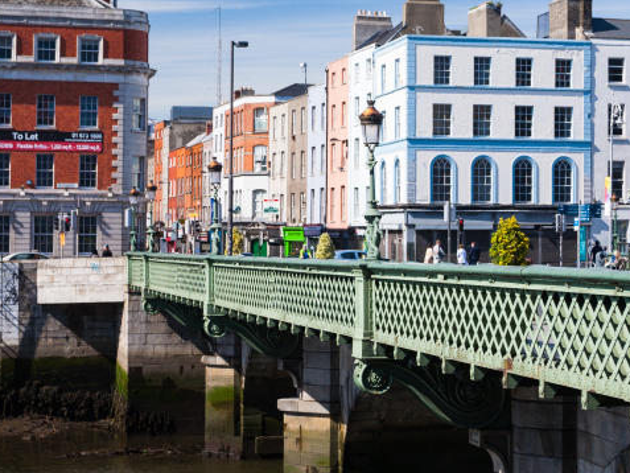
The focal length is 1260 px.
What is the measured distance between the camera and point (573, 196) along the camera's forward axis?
5970cm

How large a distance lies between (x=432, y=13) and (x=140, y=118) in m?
16.1

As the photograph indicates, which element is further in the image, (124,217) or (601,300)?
(124,217)

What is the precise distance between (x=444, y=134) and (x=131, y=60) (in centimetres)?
1477

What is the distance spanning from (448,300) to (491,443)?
8.17 feet

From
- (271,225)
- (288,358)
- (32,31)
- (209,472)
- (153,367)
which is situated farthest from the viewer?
(271,225)

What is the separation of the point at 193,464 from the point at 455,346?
2117cm

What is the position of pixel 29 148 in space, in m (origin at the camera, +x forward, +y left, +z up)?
(54.65, 12.21, 3.78)

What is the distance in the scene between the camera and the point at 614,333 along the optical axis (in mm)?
10873

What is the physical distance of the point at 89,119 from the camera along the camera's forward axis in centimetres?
5530

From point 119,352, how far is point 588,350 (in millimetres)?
31469

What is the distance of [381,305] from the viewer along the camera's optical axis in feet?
55.8

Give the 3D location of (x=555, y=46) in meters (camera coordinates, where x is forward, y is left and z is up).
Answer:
(59.29, -11.45, 9.03)

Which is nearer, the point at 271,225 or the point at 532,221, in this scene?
the point at 532,221

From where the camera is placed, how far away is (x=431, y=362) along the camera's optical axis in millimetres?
15912

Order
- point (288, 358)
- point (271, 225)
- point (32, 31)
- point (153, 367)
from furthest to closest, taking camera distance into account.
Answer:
point (271, 225), point (32, 31), point (153, 367), point (288, 358)

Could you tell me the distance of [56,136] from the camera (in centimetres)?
5486

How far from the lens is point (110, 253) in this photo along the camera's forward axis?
5002 cm

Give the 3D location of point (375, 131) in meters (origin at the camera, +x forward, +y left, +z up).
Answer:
(18.60, -0.90, 1.55)

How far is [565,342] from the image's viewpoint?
1186cm

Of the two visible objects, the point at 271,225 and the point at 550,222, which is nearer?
the point at 550,222

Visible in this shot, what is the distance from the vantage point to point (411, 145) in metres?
58.1

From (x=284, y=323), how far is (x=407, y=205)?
35425 millimetres
